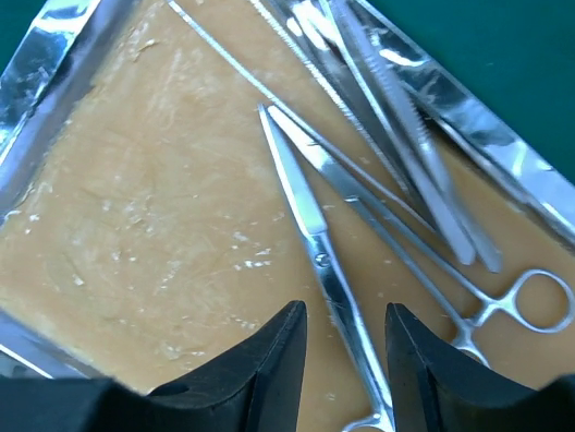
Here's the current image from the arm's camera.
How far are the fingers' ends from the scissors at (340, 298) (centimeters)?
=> 1.5 cm
